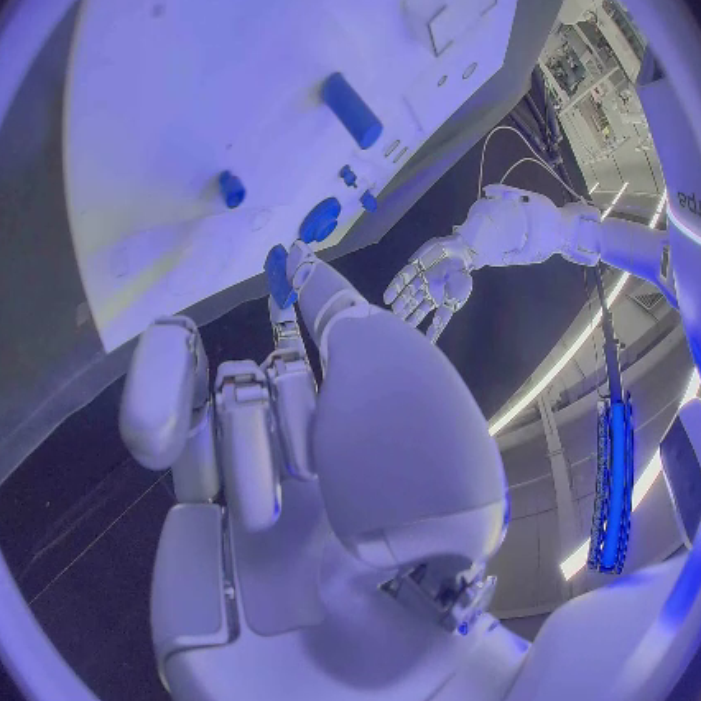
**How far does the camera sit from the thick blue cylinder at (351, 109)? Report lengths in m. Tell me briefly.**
In this image, the depth of the thick blue cylinder at (351, 109) is roughly 0.085 meters.

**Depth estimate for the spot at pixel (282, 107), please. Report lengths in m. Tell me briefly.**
From where the picture was taken, the spot at pixel (282, 107) is about 0.079 meters away.

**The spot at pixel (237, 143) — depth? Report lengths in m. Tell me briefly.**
The spot at pixel (237, 143) sits 0.079 meters from the camera.

